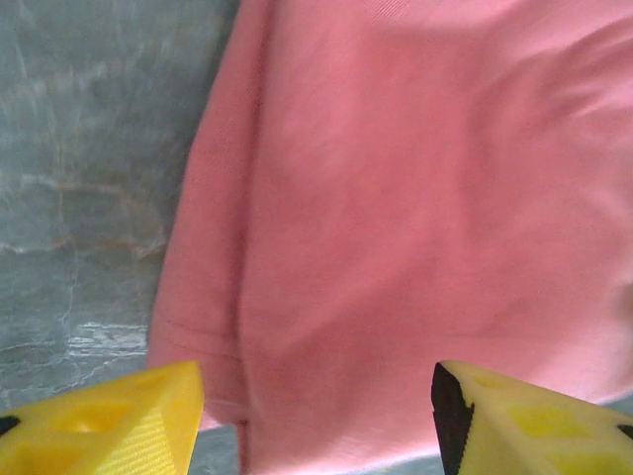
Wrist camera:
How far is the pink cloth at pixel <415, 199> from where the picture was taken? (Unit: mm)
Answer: 140
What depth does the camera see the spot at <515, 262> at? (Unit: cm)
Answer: 15.7
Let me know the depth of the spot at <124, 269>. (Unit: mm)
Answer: 126
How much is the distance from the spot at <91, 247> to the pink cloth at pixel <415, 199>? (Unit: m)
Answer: 0.109
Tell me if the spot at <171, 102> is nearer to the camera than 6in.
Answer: yes
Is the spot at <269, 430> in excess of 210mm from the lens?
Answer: no
